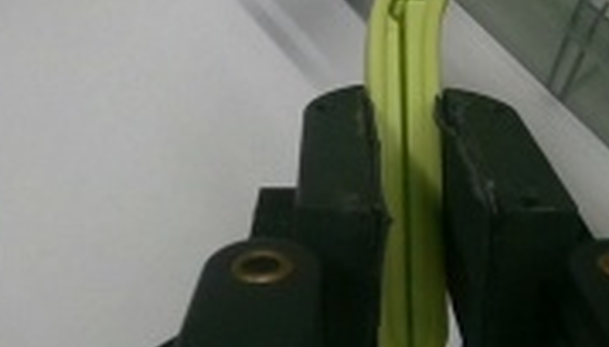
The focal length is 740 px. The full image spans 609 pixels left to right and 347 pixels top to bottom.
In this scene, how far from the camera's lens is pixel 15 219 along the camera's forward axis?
0.18 m

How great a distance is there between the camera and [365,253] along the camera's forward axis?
70mm

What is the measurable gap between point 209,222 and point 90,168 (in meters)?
0.03

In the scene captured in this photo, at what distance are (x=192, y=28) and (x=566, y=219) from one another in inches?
5.46

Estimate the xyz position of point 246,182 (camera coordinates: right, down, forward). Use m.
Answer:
(-0.013, 0.002, 0.173)

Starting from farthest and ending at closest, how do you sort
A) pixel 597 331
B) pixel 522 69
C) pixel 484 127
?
pixel 522 69, pixel 484 127, pixel 597 331

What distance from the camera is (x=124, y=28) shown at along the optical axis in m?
0.19

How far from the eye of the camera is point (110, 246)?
17.2cm

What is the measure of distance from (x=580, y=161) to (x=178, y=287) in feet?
0.31

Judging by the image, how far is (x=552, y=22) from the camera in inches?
5.75

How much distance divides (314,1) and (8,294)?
0.328 ft

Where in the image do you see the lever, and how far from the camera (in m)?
[406, 42], 0.087 m

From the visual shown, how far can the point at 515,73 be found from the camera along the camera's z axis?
0.17 metres

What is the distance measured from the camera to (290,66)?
0.598 feet

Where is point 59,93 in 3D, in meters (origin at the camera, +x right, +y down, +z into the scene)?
(-0.061, -0.020, 0.187)

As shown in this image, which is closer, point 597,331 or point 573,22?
point 597,331

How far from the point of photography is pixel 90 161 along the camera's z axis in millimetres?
180

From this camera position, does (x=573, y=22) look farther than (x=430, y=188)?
Yes
